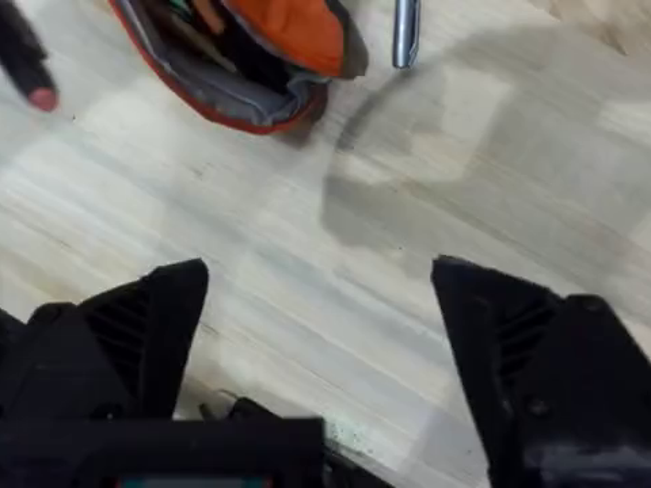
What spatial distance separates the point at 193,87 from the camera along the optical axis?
0.279m

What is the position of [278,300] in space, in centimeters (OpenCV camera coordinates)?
(-3.9, 4.7, 41.3)

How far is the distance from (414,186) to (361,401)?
0.195 metres

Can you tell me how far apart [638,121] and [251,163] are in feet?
0.850

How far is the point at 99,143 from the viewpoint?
401 millimetres

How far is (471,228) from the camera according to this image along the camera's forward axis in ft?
1.164

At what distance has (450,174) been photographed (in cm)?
34.5

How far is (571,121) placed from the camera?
1.039ft

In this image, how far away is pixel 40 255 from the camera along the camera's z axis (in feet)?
1.495

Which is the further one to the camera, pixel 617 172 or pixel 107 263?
pixel 107 263

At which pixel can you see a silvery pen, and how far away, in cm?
[404,31], 31.1 cm

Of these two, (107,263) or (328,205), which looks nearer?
(328,205)

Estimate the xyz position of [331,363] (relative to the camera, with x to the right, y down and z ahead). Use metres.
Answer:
(0.005, 0.102, 0.422)

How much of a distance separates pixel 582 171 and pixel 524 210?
0.142 feet

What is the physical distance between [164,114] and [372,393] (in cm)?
28.4

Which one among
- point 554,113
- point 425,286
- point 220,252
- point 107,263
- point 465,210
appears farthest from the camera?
point 107,263

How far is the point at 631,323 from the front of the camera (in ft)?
1.159

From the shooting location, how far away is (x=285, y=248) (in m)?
0.395
